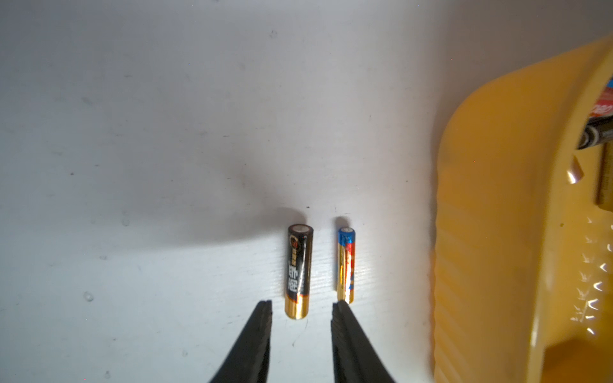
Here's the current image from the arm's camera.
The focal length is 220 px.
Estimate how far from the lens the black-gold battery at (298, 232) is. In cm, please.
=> 11.3cm
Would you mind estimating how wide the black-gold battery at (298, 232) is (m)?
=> 0.013m
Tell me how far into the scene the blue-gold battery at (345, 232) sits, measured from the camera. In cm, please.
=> 12.1cm
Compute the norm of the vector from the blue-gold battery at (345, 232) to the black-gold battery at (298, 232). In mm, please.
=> 28mm
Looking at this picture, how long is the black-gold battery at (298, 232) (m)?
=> 0.050m
